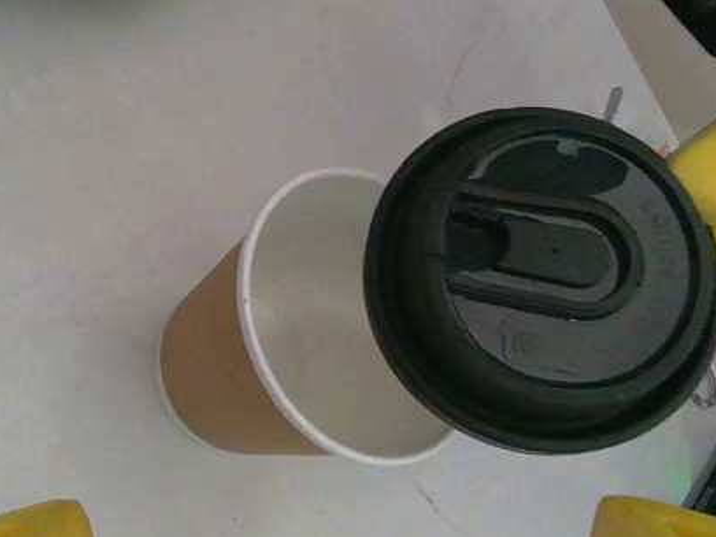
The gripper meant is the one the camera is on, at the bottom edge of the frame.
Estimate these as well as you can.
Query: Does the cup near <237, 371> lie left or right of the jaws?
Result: Easy: left.
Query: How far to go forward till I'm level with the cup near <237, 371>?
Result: 88 millimeters in the pointing direction.
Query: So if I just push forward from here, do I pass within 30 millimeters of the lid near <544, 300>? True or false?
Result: False
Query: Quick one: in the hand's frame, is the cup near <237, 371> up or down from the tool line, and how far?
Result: Go 31 millimeters down.
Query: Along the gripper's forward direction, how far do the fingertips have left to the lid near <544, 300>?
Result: Roughly 65 millimeters.
